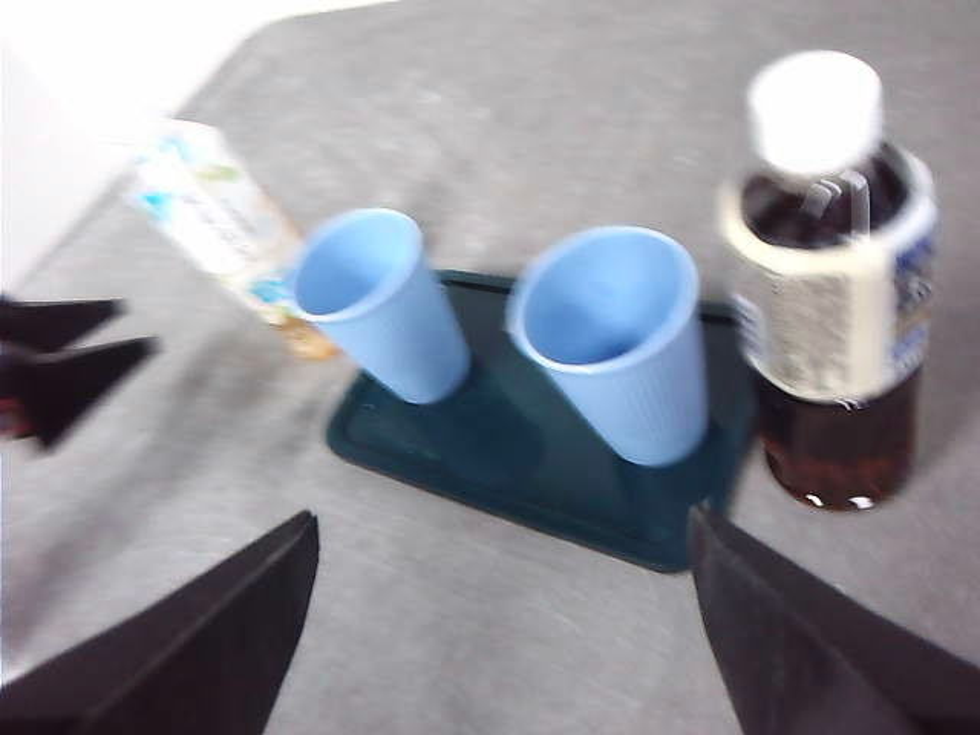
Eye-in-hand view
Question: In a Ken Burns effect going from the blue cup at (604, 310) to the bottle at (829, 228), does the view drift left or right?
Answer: right

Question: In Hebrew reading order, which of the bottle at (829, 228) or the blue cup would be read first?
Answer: the bottle

